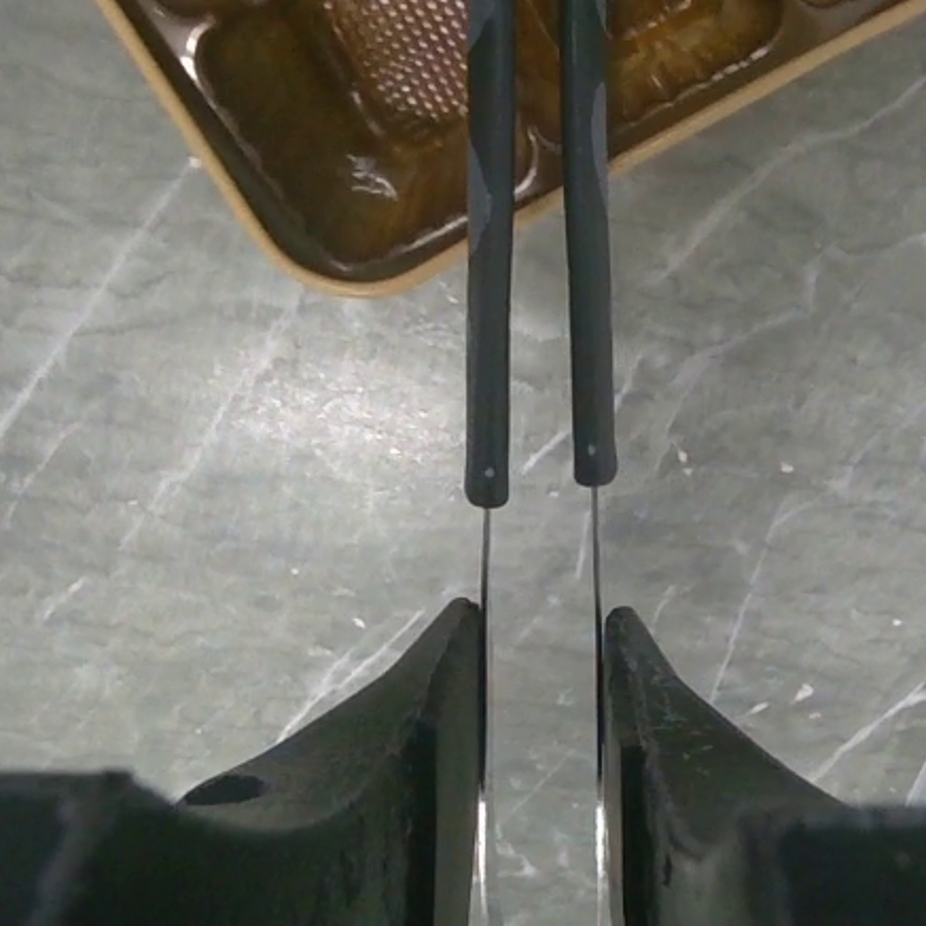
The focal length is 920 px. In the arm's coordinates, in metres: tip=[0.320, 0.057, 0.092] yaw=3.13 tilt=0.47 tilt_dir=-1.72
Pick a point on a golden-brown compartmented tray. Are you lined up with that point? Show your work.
Golden-brown compartmented tray: pixel (310, 83)
Where the gripper would land: (540, 446)
Offset right in the picture ≈ -0.042 m
Offset up in the picture ≈ 0.081 m
Picture right, in the arm's axes = (cos(yaw), sin(yaw)) = (cos(3.13), sin(3.13)) = (-1.000, 0.012)
Picture up, in the arm's axes = (-sin(yaw), cos(yaw)) = (-0.012, -1.000)
Move = offset right × picture right + offset up × picture up = -0.042 × (-1.000, 0.012) + 0.081 × (-0.012, -1.000) = (0.041, -0.082) m
New position = tip + move = (0.320, 0.057) + (0.041, -0.082) = (0.361, -0.025) m
Distance to move = √(0.041² + (-0.082)²) = 0.092 m
Lined up (within 0.02 m)? 0.092 ≥ 0.02, so no
